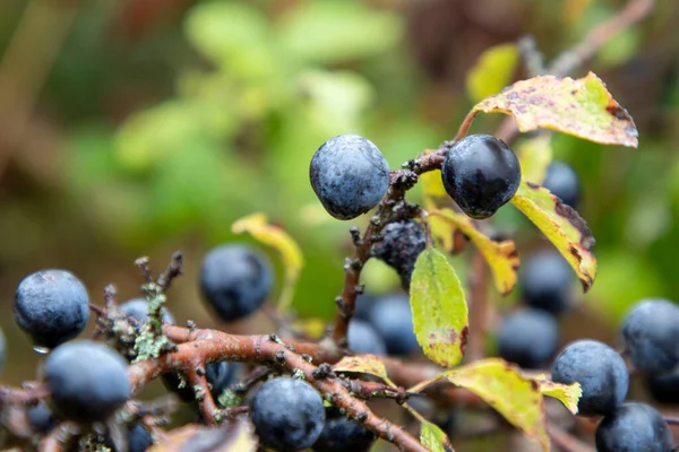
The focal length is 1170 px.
1. What is the distance between the camera and the yellowing leaf with brown spots located at (565,109)? (in millimetres) Digits only.
183
